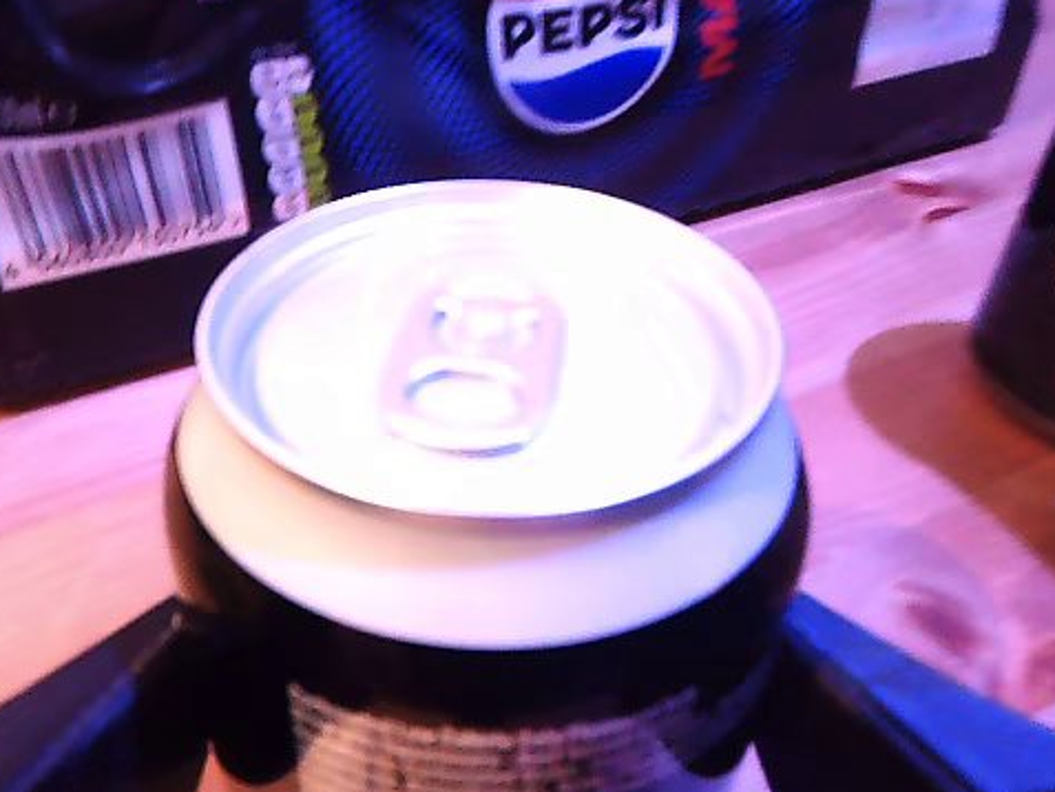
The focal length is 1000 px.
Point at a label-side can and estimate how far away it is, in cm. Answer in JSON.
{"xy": [487, 474], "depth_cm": 8.2}
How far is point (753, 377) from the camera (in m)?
0.089
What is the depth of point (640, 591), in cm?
7.9
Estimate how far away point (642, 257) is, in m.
0.104
